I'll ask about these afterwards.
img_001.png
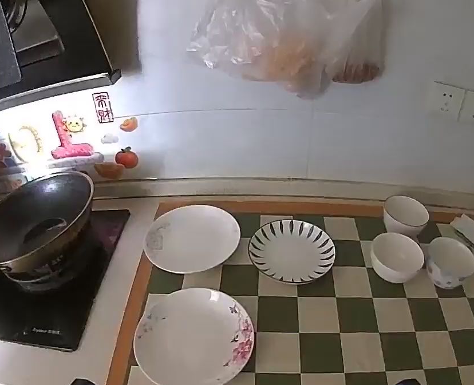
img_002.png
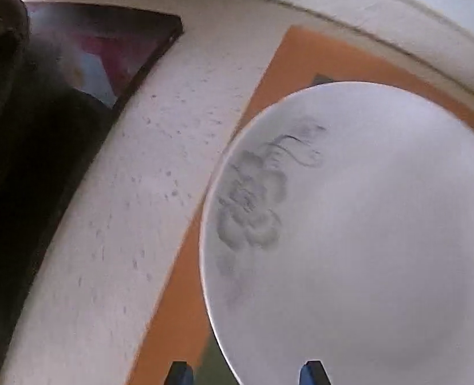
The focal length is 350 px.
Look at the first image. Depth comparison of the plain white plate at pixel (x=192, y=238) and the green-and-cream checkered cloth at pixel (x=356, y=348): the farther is the plain white plate.
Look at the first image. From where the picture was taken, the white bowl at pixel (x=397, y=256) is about 0.69 m away.
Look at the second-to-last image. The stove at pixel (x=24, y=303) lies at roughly 0.66 m from the camera.
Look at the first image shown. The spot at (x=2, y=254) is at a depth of 0.67 m.
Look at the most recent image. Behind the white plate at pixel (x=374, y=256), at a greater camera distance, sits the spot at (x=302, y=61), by 0.05 m.
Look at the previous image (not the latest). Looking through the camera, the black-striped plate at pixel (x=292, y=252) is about 0.74 m away.
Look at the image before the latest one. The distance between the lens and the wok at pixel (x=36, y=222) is 0.77 m.
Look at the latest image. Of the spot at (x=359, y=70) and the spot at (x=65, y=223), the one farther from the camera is the spot at (x=359, y=70).
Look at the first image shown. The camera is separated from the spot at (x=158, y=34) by 0.68 m.
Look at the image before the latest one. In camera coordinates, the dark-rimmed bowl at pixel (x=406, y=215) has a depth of 0.79 m.
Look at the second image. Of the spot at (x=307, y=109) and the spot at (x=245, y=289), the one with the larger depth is the spot at (x=307, y=109).
